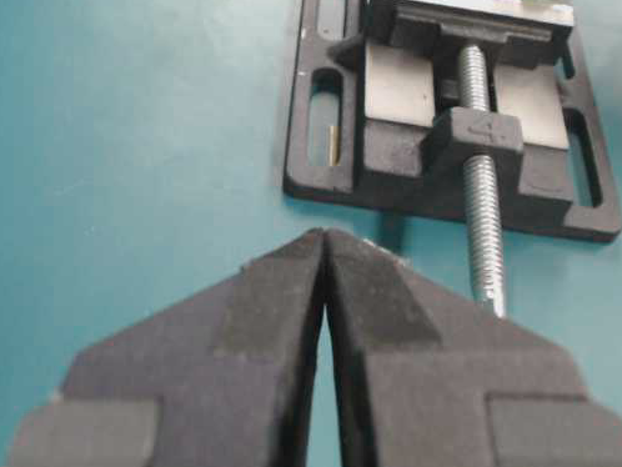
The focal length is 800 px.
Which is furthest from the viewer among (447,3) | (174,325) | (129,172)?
(447,3)

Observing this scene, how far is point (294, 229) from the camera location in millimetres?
361

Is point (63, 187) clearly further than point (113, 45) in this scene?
No

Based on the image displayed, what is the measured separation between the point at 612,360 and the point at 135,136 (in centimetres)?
24.0

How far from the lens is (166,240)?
1.135ft

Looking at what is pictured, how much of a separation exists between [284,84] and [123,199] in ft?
0.38

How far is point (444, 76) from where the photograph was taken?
41.3cm

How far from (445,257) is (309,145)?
0.09 m

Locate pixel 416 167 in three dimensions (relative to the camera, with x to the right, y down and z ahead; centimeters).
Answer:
(4.8, -3.0, 36.2)

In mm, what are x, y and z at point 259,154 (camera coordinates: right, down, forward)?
(-25, -39, 387)

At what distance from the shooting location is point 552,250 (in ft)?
1.25

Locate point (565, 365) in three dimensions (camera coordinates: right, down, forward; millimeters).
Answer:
(26, 13, 81)

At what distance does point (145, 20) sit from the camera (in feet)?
1.42

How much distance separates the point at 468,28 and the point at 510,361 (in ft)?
1.10

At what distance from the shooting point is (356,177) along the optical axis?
370 millimetres

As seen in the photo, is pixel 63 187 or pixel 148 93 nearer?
pixel 63 187

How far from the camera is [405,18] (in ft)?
1.29

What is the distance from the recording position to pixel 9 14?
0.42 metres

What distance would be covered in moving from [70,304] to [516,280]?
0.20 metres

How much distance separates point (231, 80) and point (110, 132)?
0.07m

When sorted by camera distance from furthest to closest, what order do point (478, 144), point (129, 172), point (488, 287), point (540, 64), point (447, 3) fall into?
1. point (540, 64)
2. point (447, 3)
3. point (129, 172)
4. point (478, 144)
5. point (488, 287)

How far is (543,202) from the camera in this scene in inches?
14.37

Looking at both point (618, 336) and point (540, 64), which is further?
point (540, 64)
